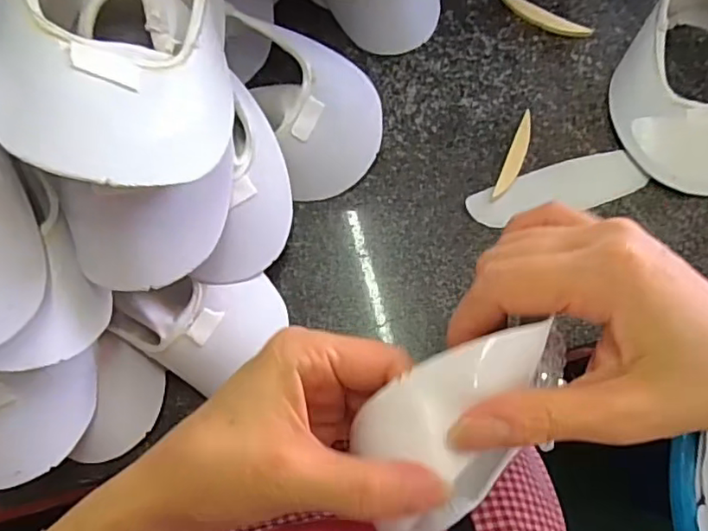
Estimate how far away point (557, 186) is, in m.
0.40
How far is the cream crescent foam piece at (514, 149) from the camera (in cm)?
40.1
